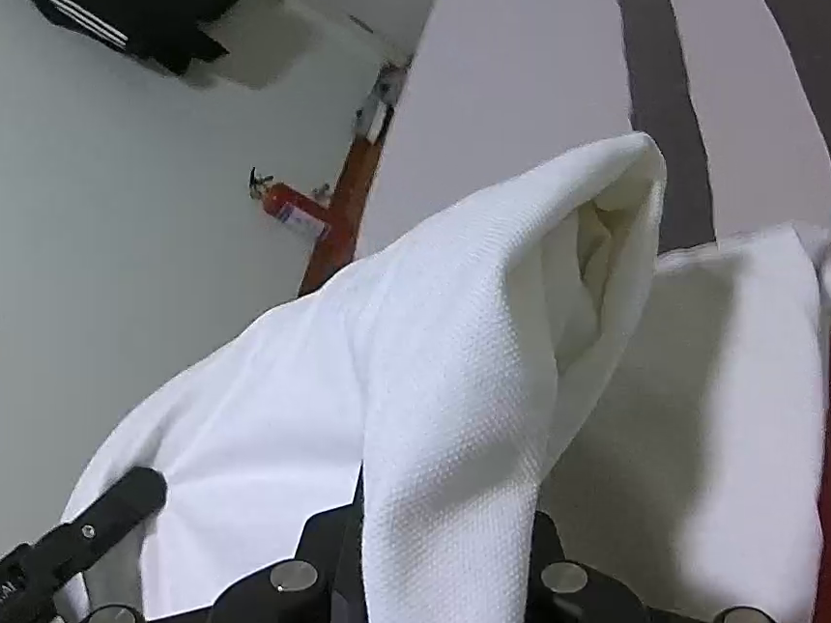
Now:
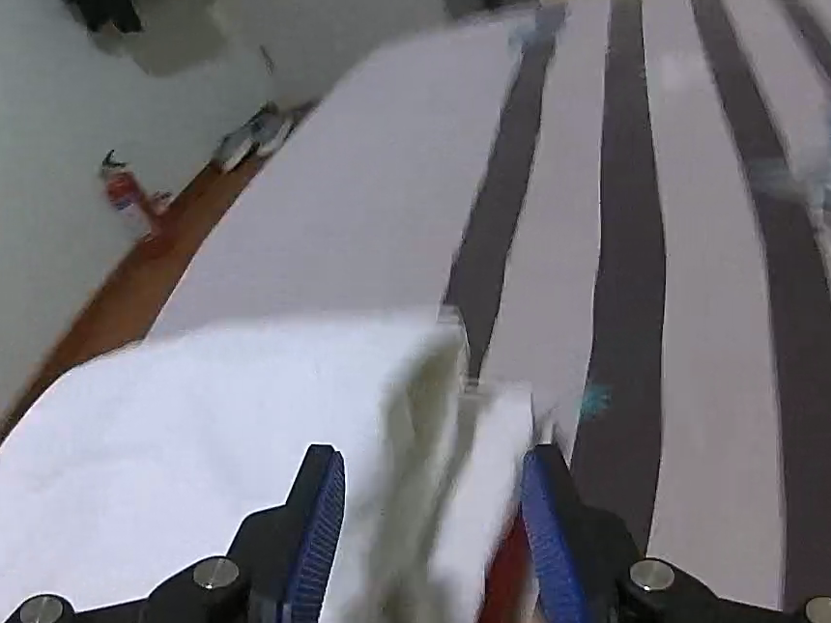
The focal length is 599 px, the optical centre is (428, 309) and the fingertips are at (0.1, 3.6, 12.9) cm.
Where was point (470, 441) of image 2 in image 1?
[728, 311]
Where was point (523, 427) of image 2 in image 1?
[805, 281]
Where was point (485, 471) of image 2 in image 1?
[774, 344]
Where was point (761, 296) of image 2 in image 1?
out of view
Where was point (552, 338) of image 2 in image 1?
[783, 161]
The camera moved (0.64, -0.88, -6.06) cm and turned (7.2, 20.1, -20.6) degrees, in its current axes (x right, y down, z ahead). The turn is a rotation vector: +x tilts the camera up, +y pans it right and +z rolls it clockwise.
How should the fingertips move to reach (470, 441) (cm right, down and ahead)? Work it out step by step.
Match in image 1: (728, 311)
Lens distortion: too large to triangulate
Depth ≈ 22.2 cm
Right of the camera = (x - centre x) · depth / focal length = (470 - 428) · 22.2 / 599 = 1.6 cm
Down from the camera = (y - centre y) · depth / focal length = (441 - 309) · 22.2 / 599 = 4.9 cm
Offset = (right, down, depth) - fingertips = (1.6, 4.9, 22.2) - (0.1, 3.6, 12.9) = (1.5, 1.3, 9.3) cm
Would the fingertips close on that exact spot? no
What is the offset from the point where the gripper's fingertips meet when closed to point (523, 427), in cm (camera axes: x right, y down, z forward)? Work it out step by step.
Match in image 1: (805, 281)
Lens distortion: too large to triangulate
Depth ≈ 22.8 cm
Right of the camera = (x - centre x) · depth / focal length = (523 - 428) · 22.8 / 599 = 3.6 cm
Down from the camera = (y - centre y) · depth / focal length = (427 - 309) · 22.8 / 599 = 4.5 cm
Offset = (right, down, depth) - fingertips = (3.6, 4.5, 22.8) - (0.1, 3.6, 12.9) = (3.5, 0.9, 9.9) cm
Would the fingertips close on that exact spot? no
